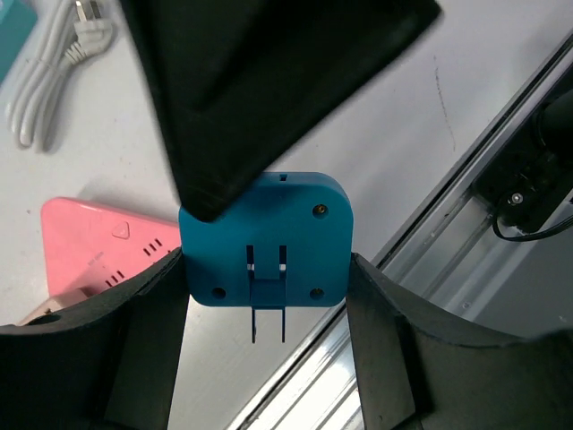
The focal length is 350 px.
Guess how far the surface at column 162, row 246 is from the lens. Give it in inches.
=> 11.8 in
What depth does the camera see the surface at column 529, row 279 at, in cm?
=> 31.5 cm
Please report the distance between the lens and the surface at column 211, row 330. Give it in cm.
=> 32.2 cm
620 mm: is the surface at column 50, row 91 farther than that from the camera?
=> No
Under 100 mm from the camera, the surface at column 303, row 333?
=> No
